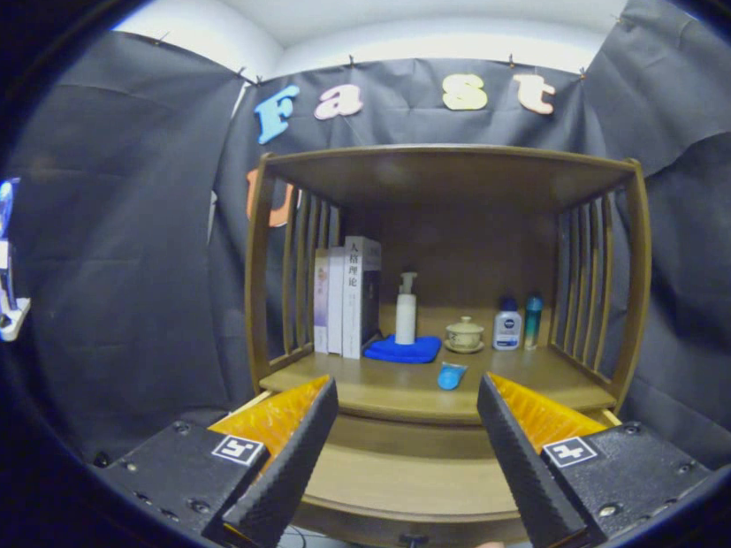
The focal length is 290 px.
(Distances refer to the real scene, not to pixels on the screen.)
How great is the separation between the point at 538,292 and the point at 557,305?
2.31 inches

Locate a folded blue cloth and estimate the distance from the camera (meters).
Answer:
(401, 349), 0.528 meters

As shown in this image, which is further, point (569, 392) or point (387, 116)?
point (387, 116)

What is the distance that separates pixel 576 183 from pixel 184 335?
132.0 centimetres

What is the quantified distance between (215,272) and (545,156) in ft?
3.97

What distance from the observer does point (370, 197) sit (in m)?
0.57

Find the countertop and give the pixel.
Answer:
[408,396]

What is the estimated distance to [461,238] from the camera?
2.026 feet

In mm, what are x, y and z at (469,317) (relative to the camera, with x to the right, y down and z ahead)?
(221, 110, 577)

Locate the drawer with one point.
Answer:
(408,480)

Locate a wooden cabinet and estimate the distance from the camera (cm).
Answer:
(636, 281), 24.8 cm

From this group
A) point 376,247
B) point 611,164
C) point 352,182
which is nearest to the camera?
point 611,164

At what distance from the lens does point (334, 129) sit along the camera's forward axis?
1043mm

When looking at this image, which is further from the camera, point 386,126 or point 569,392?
point 386,126

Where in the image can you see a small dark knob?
(413, 544)

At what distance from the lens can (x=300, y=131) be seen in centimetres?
107.3

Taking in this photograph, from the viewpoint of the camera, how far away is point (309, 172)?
1.397ft

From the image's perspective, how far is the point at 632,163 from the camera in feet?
0.75

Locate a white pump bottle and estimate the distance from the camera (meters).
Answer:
(406, 309), 0.607 meters

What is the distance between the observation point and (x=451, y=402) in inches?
13.21

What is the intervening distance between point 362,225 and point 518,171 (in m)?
0.41

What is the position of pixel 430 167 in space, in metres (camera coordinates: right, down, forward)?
(0.090, -0.178, 0.380)

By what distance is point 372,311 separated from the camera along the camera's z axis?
0.61m
